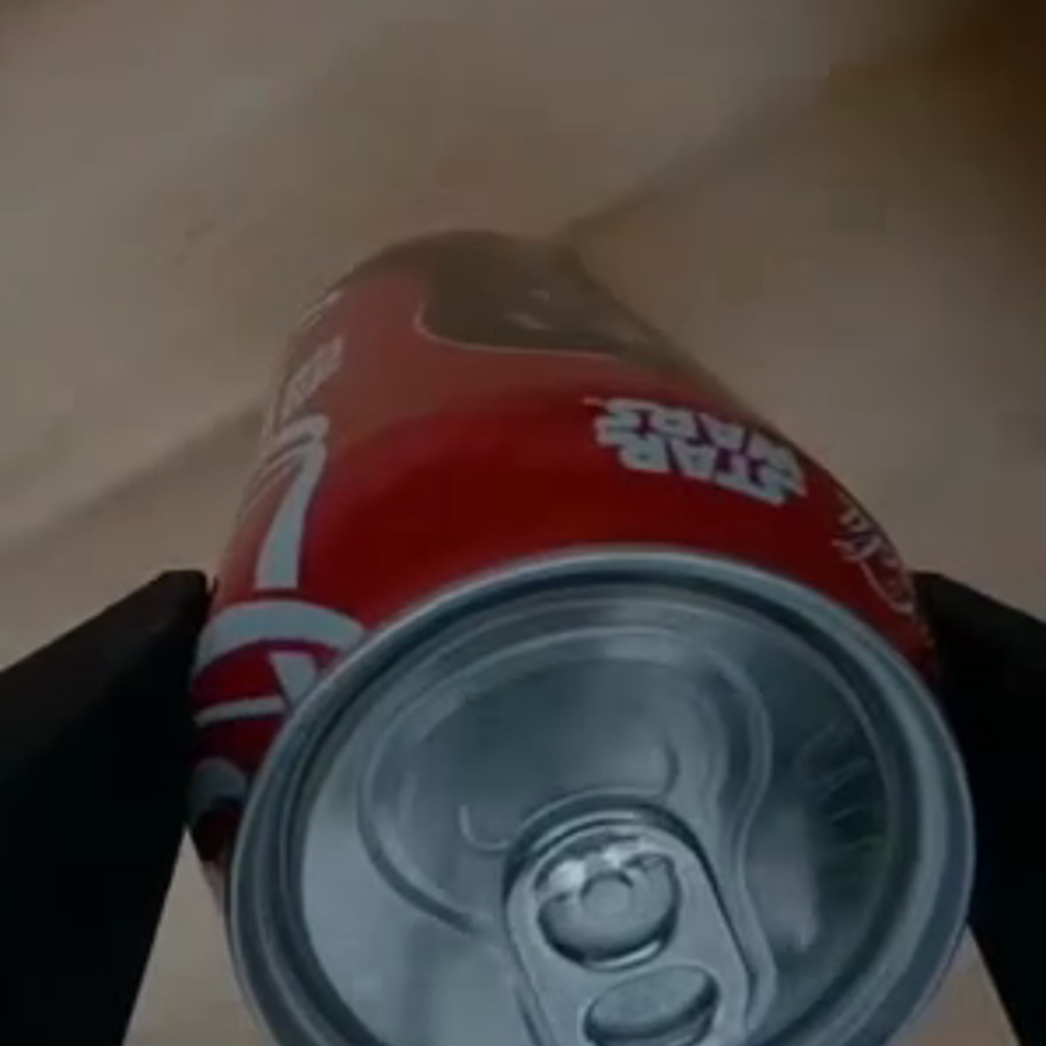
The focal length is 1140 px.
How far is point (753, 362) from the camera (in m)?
0.202
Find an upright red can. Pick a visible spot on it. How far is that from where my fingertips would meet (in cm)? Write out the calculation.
Where the fingertips would meet: at (551, 635), depth ≈ 11.0 cm
Upright red can: at (596, 743), depth ≈ 8.2 cm
Ahead = object depth - fingertip depth = 8.2 - 11.0 = -2.8 cm
Right of the fingertips ≈ 0.1 cm
Down from the fingertips ≈ 0.3 cm
Total distance = √(ahead² + right² + down²) = √((-2.8)² + 0.1² + 0.3²) = 2.8 cm
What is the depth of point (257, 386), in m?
0.199
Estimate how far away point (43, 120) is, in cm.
18.3
